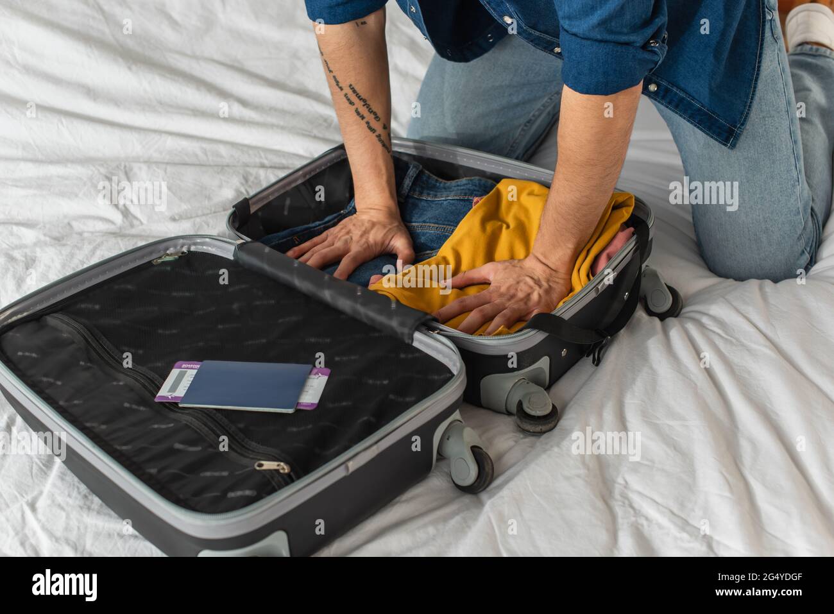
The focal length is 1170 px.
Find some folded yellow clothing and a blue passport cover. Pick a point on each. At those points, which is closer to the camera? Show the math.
Folded yellow clothing: pixel (500, 242), depth: about 139.6 cm
Blue passport cover: pixel (246, 385), depth: about 115.1 cm
Compare the depths: 115.1 < 139.6
Answer: blue passport cover
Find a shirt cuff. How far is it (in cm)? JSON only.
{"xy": [606, 63], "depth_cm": 118.5}
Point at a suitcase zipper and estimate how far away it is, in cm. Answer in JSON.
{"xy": [183, 412], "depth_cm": 112.8}
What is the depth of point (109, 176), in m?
1.65
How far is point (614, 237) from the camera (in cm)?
134.5
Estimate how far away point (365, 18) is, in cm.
147.4
